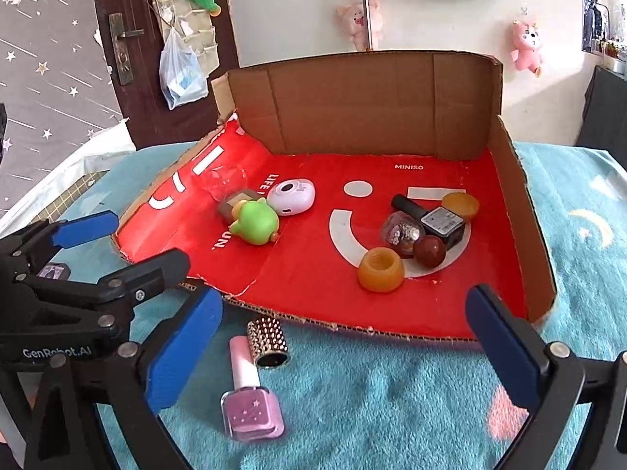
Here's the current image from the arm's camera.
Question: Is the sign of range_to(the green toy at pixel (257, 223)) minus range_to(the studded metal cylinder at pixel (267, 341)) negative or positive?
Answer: positive

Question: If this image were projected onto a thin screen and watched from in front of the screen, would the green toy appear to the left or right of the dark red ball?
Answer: left

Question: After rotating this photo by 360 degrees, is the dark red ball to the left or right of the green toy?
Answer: right

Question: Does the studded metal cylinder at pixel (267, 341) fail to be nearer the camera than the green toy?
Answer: no

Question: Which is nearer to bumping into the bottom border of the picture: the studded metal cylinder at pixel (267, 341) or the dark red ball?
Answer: the studded metal cylinder

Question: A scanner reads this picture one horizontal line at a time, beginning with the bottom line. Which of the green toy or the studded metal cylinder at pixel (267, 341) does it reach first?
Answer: the studded metal cylinder

